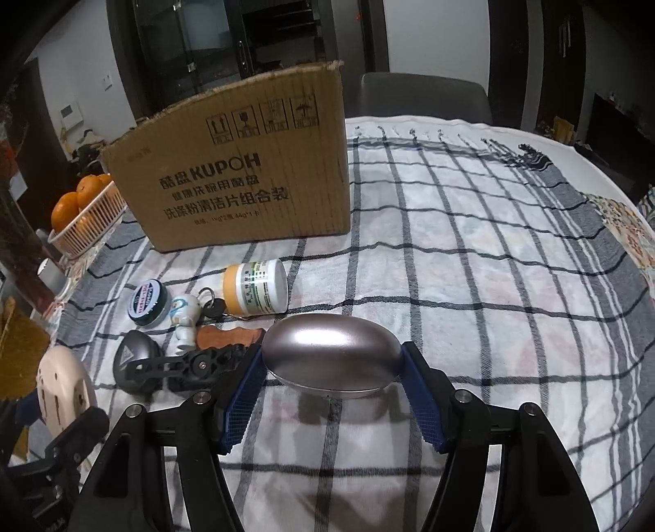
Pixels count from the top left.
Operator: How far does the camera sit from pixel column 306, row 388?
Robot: 10.3cm
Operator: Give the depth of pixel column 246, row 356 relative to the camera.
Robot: 9.9cm
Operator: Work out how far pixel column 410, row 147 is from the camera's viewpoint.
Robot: 35.4cm
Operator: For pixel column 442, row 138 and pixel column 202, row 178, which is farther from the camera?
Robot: Pixel column 442, row 138
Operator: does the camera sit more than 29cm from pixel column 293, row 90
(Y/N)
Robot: N
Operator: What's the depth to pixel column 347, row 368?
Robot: 9.5cm
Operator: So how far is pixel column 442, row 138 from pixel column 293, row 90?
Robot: 37.6cm
